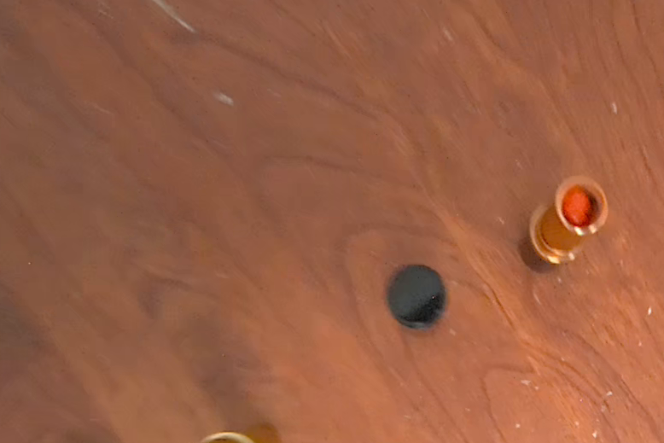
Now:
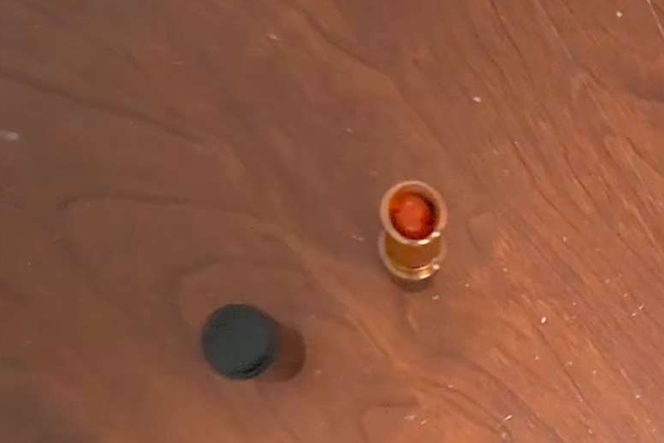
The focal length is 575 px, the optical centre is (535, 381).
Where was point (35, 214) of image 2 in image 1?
[238, 167]
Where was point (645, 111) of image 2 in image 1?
out of view
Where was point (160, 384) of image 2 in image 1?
[323, 325]
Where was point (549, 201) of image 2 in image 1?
out of view
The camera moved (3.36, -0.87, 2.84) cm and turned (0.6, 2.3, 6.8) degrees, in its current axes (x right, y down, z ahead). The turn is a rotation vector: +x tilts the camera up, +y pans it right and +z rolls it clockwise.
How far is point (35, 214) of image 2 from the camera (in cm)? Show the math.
Match in image 1: (238, 167)
Lens distortion: small, but non-square pixels can throw off triangulation
Depth ≈ 19.0 cm
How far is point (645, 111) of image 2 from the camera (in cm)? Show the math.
Match in image 1: out of view, so can't triangulate
Depth ≈ 23.9 cm
